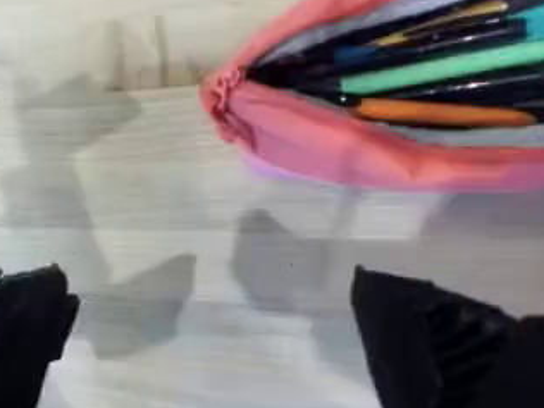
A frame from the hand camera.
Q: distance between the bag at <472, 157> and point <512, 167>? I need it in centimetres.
Around 1.6 centimeters.
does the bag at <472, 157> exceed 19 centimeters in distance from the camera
Yes.
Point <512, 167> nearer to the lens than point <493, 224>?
Yes.
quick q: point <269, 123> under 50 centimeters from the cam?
Yes.
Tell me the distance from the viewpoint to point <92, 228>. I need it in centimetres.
Around 42.2 centimeters.
